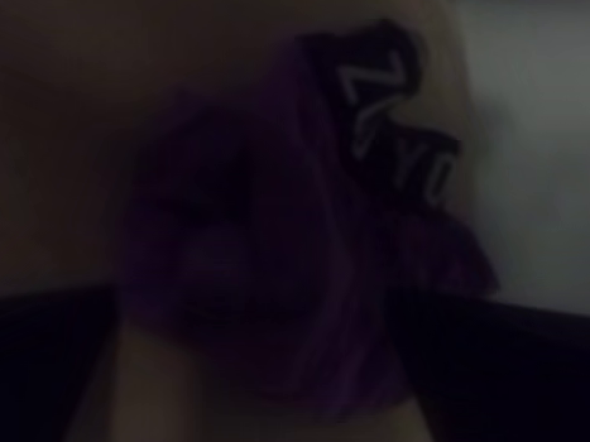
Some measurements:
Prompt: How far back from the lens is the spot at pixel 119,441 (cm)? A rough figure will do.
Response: 11

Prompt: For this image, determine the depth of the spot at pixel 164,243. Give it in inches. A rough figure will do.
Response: 5

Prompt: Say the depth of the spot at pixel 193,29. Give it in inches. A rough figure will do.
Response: 6

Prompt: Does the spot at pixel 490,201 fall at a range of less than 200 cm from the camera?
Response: Yep

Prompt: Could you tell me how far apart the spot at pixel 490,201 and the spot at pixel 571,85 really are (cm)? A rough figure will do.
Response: 28

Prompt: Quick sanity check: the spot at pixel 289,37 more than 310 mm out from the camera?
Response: Nope

